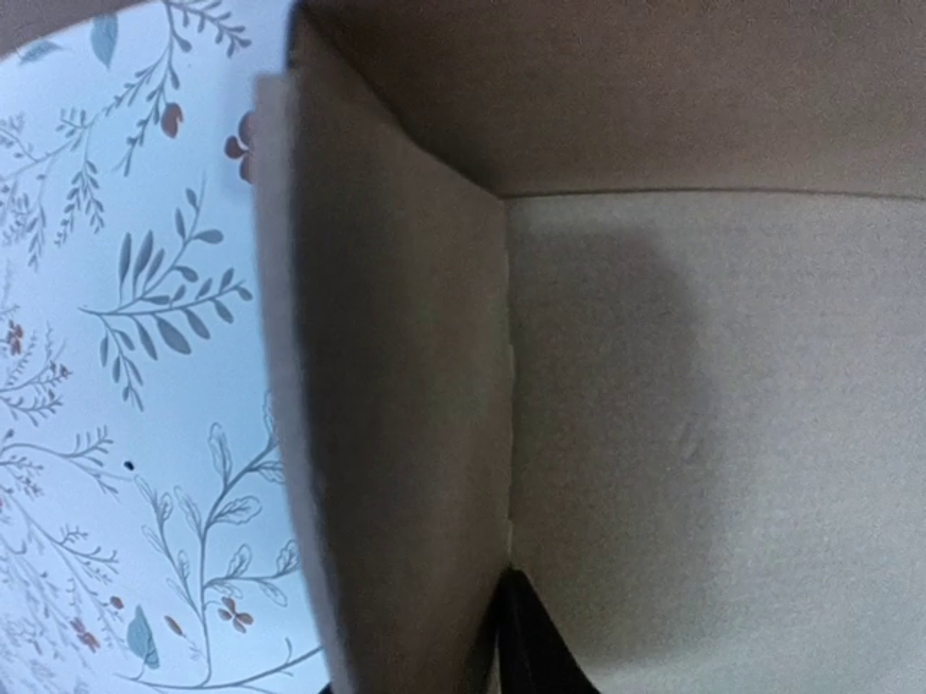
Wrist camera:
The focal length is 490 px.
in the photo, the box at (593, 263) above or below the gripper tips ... Above.
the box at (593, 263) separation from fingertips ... 7 centimeters.
